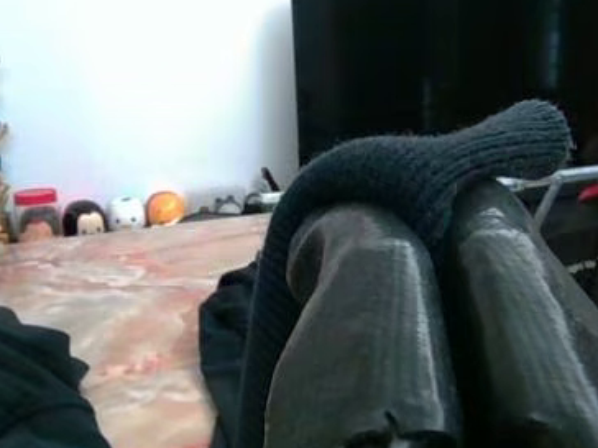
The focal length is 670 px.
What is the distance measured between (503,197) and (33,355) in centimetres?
47.4

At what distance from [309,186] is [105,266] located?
2.867 feet

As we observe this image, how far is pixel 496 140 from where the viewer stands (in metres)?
0.093

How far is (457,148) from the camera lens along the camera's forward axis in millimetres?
90

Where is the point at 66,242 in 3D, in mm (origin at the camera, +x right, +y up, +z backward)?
(-373, -28, -1078)

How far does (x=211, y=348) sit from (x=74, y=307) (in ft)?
0.906

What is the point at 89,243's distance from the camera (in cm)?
105.9

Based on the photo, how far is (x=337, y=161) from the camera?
0.300 ft

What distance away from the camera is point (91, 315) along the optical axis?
28.43 inches

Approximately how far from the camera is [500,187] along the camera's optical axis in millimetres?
89

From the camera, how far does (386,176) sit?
8.5 cm

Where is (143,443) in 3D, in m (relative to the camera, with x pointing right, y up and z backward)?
(-0.106, -0.151, -0.458)

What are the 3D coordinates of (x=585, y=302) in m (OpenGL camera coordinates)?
(0.030, -0.008, -0.069)

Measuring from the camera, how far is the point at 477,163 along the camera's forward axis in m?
0.089

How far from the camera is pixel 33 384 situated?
1.490ft

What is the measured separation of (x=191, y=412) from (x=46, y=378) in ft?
0.346
